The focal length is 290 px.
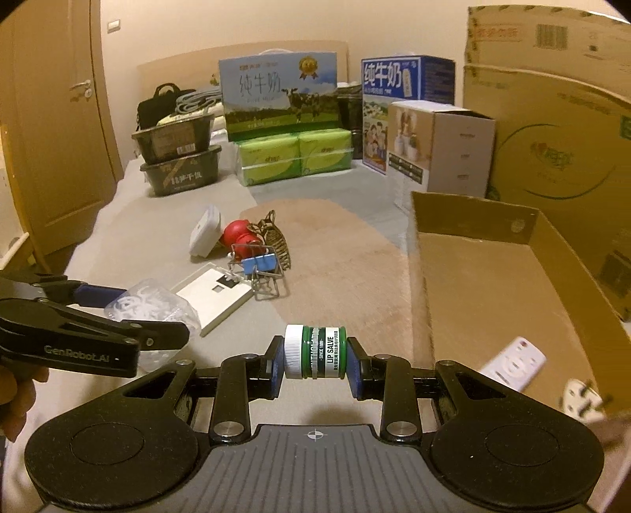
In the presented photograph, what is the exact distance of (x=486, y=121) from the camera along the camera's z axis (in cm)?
34.9

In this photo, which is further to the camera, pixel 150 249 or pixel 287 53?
pixel 287 53

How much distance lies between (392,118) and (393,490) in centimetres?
50.1

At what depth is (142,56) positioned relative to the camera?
1113mm

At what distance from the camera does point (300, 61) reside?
1.763ft

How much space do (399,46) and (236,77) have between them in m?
1.167

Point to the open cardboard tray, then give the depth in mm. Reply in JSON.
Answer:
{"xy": [473, 213], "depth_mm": 370}

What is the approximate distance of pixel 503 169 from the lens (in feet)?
1.250

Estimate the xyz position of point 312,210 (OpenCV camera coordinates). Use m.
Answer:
(-0.002, -0.105, 0.491)

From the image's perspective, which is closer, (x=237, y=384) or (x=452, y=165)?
(x=237, y=384)

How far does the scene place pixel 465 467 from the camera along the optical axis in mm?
42

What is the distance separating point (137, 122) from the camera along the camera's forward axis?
132.1 centimetres

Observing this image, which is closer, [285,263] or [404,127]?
[285,263]

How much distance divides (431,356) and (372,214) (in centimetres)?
33.5

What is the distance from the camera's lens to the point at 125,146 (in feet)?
4.524

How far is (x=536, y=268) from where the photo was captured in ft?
1.071

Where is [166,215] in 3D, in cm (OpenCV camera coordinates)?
(-29.0, -11.3, 52.3)

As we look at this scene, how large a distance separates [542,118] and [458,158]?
15.3 centimetres

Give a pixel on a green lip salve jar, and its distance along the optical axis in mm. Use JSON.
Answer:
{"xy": [316, 352], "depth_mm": 124}
